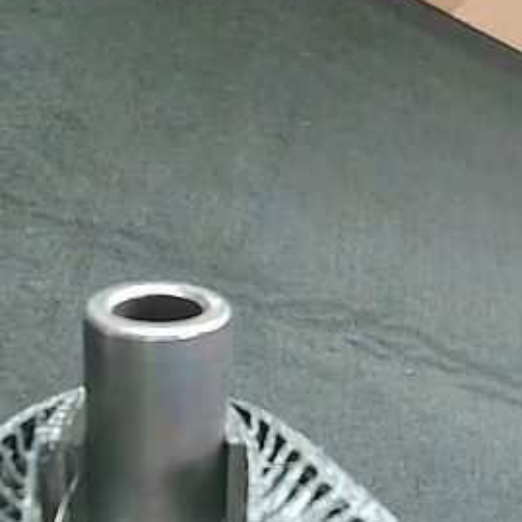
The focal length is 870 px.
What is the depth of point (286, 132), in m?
0.342
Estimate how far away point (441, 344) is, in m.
0.336
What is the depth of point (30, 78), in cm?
29.4
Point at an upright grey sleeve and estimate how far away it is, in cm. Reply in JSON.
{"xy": [156, 424], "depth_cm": 11.6}
